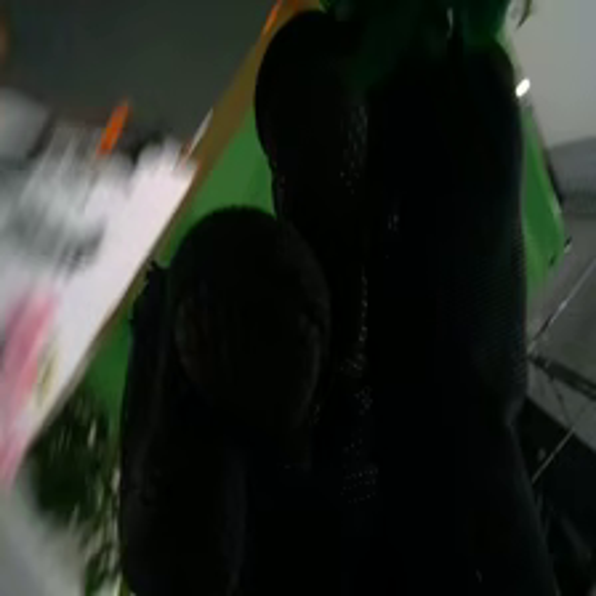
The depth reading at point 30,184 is 5.8 inches.
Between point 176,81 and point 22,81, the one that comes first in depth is point 22,81.
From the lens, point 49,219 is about 6.8 inches away.
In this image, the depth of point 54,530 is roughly 97.9 inches.
